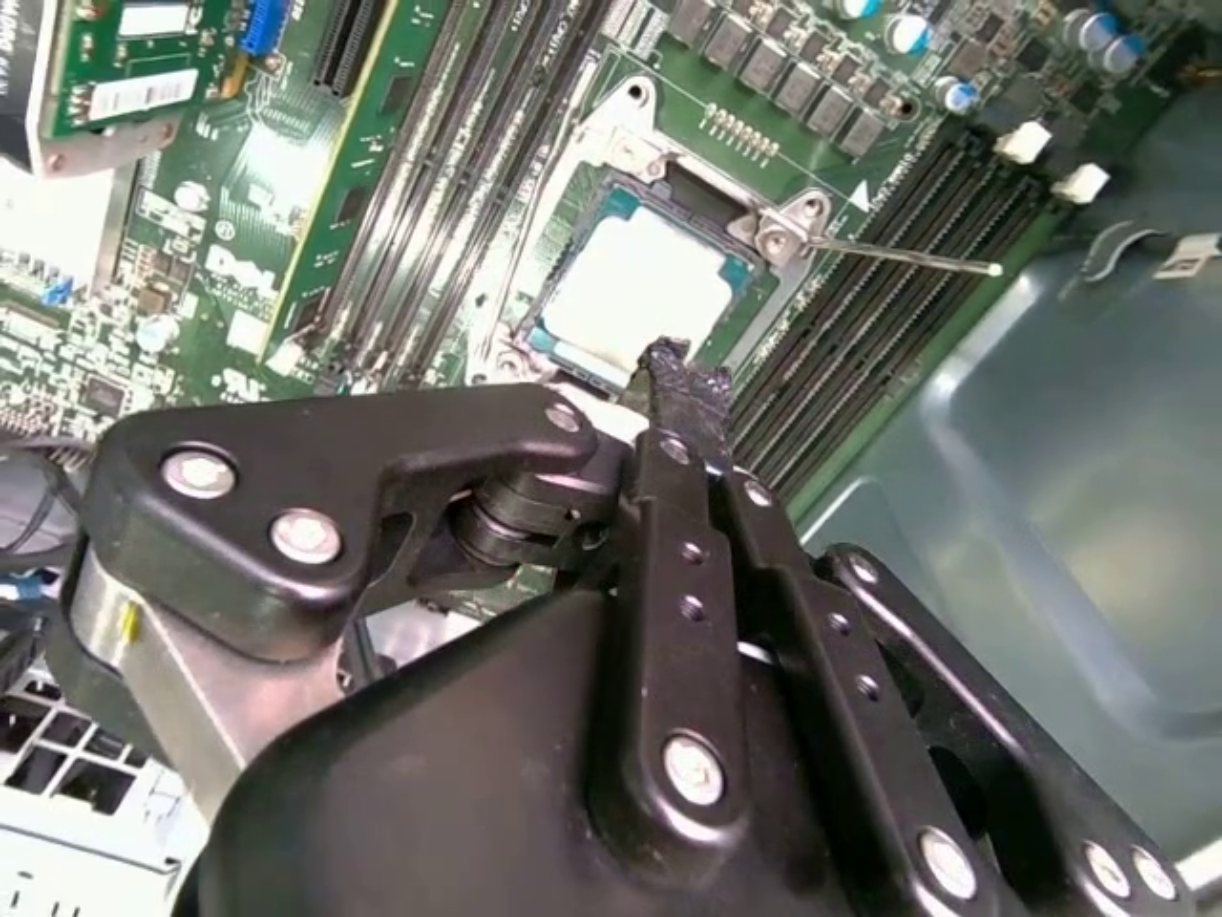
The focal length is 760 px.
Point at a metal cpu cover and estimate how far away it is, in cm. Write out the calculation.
Pixel: (646, 276)
Endpoints: (588, 378), (691, 217)
Span in the image = √((691 − 588)² + (378 − 217)²) = 191 px
Actual span ≈ 5.5 cm
Distance = focal length × actual span / span in the image = 760 × 5.5 / 191 = 21.9 cm
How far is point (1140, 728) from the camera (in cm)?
13.5
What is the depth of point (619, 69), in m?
0.19
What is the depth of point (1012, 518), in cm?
18.4
